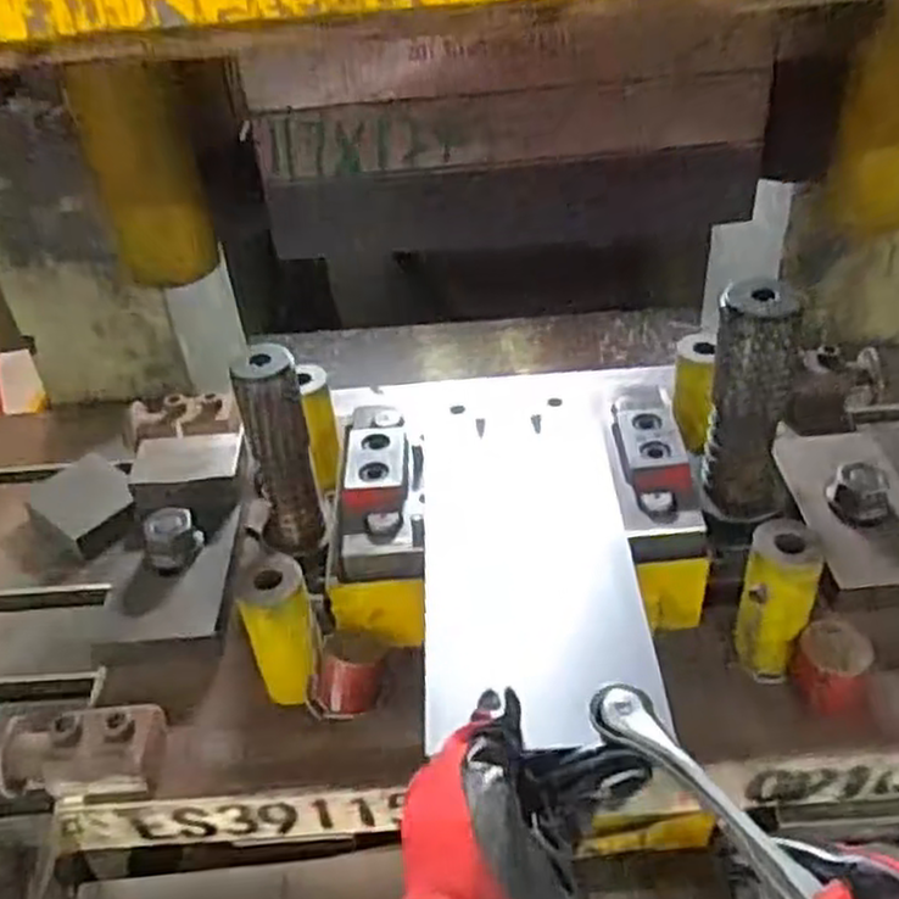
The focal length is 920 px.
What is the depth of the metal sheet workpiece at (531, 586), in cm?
56.6
